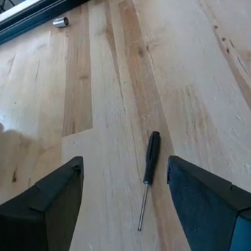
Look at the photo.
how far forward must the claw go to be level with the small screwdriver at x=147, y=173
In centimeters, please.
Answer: Roughly 9.1 cm.
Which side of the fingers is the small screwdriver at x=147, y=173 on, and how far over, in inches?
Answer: Right: 1.1 in.
